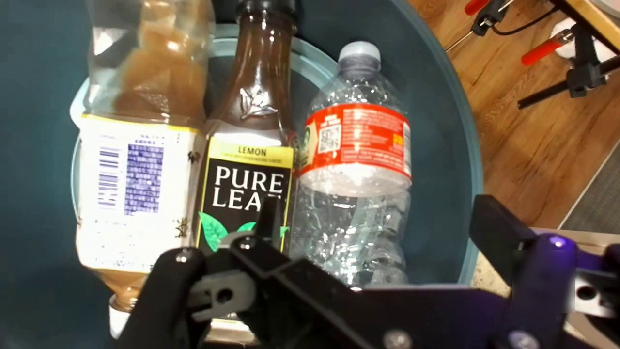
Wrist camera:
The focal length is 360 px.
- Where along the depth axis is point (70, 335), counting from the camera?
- 22.2 cm.
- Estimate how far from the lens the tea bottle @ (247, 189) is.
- 20.8 cm.
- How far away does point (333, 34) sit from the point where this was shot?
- 24.6 cm.
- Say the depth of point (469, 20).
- 132.5 cm.
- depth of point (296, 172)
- 21.4 cm.
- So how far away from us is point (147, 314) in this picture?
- 8.4 cm.
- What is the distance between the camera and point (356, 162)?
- 19.1 cm.
